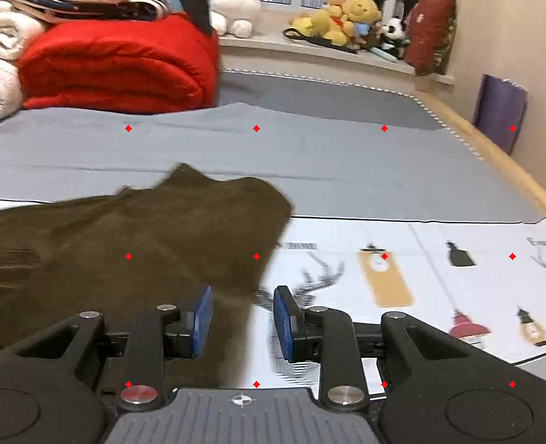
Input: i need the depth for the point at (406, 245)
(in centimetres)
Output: 54.9
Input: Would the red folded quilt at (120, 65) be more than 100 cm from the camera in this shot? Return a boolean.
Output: False
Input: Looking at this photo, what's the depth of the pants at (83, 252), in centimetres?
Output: 41.0
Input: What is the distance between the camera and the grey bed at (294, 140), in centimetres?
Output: 81.9
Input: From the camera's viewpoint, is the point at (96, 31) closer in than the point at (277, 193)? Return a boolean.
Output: False
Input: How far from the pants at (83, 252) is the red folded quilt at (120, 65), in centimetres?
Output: 57.3
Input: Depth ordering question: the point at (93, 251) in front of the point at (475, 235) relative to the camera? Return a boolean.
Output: True
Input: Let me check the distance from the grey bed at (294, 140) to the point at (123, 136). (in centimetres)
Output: 40.1
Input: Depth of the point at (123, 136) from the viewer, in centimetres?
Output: 73.5
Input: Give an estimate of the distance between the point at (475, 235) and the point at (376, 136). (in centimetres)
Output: 42.5
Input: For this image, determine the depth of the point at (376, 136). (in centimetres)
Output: 91.7
